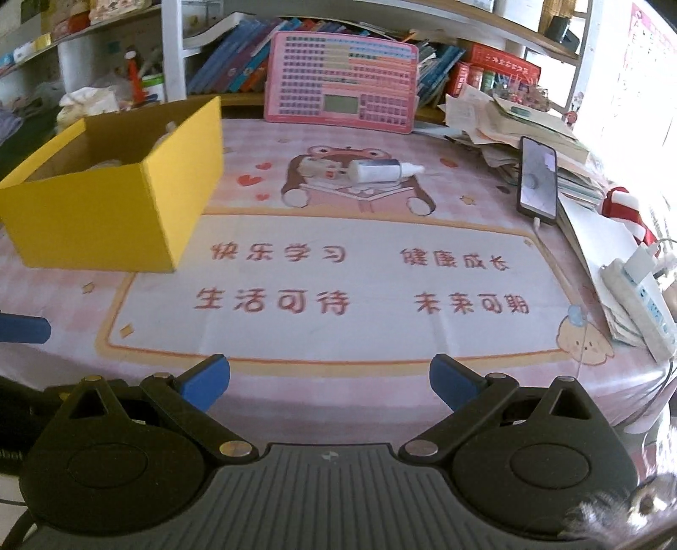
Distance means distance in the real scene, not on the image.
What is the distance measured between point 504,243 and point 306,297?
0.900ft

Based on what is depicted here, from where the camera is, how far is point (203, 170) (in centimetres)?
34.2

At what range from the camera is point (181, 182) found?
279mm

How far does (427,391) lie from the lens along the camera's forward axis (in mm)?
224

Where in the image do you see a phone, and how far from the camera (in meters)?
[538,184], 0.413 meters

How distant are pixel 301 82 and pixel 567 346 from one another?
64.5cm

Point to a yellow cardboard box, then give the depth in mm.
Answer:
[114,199], 218 mm

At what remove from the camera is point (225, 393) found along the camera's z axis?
8.32 inches

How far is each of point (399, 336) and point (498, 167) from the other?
1.589 feet

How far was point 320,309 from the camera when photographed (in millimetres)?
271

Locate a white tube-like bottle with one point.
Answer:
[383,170]

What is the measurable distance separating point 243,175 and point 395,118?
367 millimetres

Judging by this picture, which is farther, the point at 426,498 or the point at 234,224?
the point at 234,224

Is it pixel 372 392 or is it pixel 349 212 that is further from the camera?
pixel 349 212

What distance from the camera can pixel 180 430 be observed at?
0.063m

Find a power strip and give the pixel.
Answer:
[639, 305]

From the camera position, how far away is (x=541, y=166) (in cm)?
41.9

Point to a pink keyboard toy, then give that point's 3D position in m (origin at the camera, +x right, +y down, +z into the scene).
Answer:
[341, 83], at (0.029, -0.412, 0.563)

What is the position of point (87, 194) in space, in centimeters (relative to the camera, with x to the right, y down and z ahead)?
(-20.8, -7.6, 21.0)

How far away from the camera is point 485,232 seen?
1.245 ft

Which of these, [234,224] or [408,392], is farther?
[234,224]

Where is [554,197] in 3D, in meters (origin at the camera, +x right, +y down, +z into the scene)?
(0.367, -0.138, 0.404)
